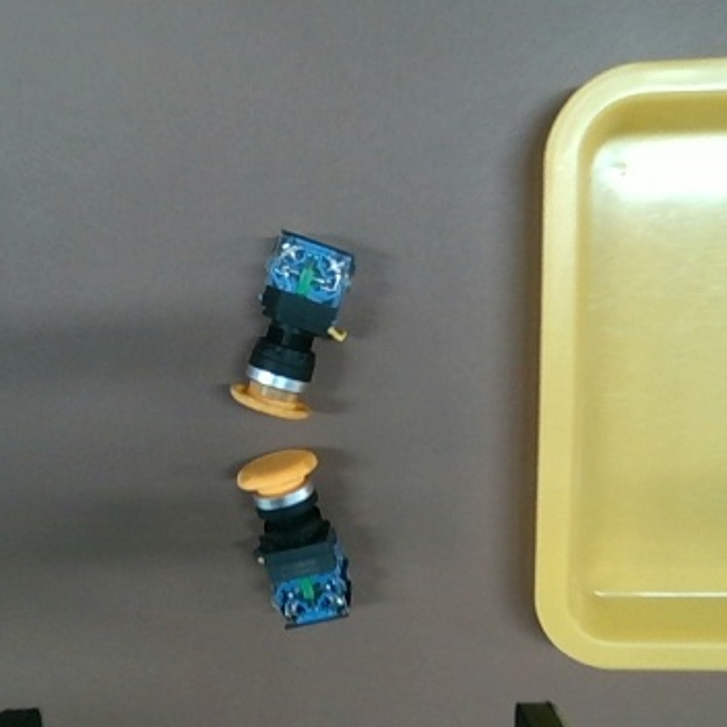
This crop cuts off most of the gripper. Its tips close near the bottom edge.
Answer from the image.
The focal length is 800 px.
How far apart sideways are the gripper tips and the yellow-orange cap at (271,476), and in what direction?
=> 1.5 centimeters left.
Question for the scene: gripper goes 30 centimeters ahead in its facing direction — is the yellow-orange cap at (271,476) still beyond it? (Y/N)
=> N.
